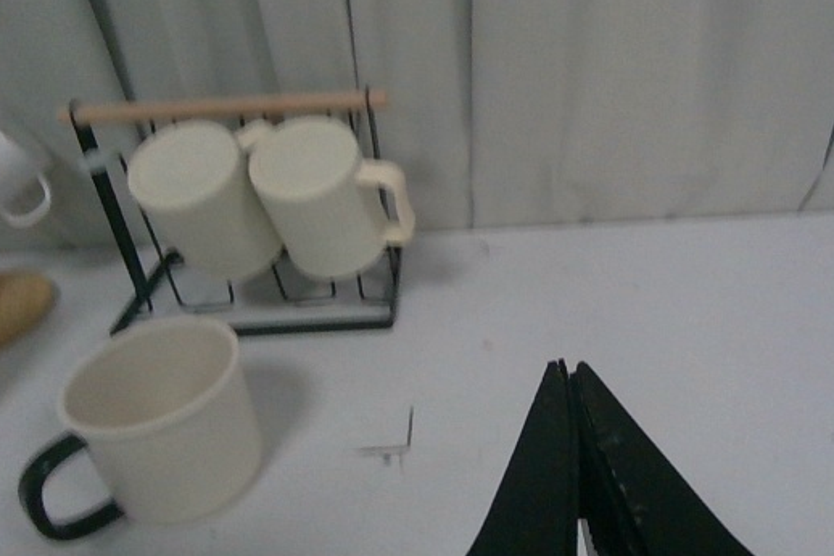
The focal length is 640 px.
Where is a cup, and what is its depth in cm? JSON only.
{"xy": [169, 468], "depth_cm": 33.8}
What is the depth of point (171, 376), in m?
0.408
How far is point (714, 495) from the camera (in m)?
0.380
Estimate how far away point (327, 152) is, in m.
0.429
